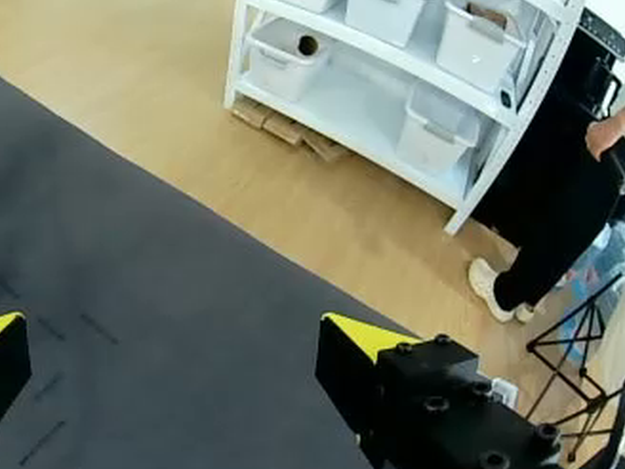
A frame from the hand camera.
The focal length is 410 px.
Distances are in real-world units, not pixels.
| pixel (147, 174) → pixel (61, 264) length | 0.16m |
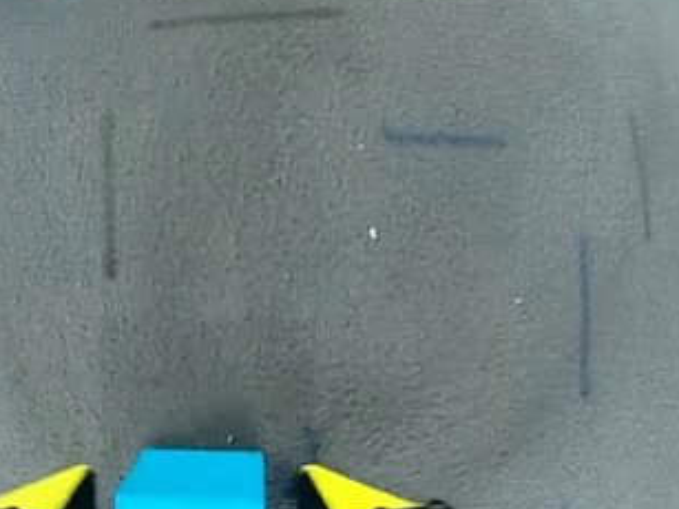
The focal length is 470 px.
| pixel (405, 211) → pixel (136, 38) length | 0.08m |
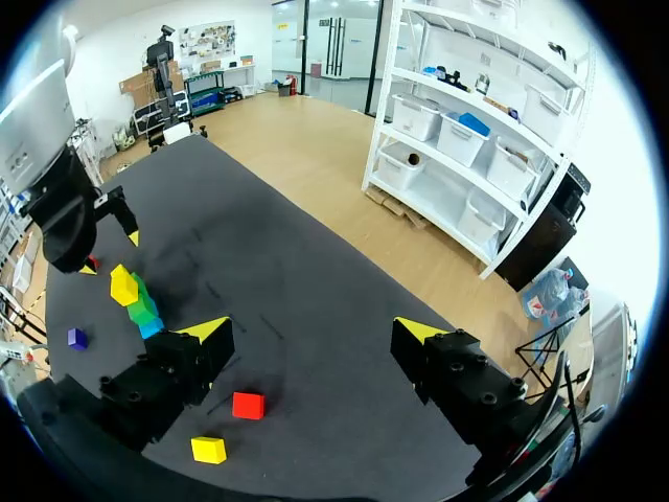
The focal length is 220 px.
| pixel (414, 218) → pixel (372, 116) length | 2.21m |
